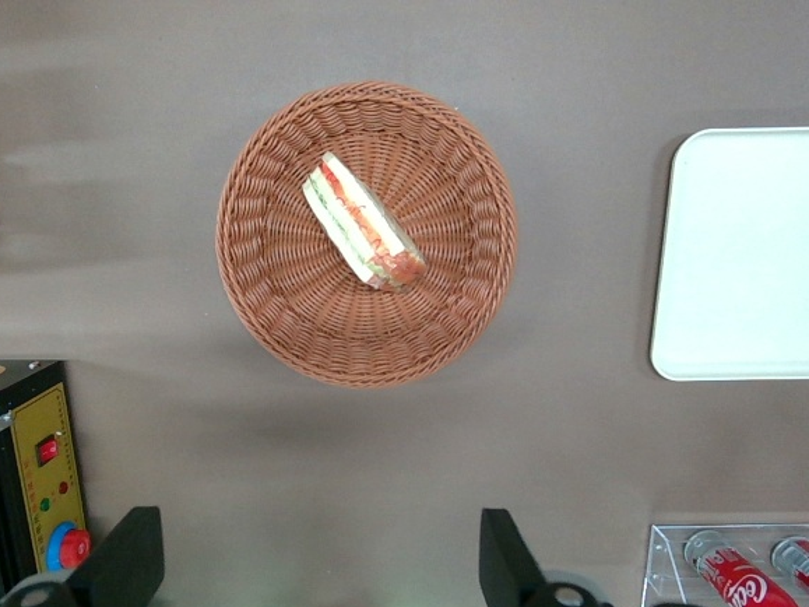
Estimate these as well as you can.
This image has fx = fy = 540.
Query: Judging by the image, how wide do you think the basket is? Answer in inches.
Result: 11.5 inches.
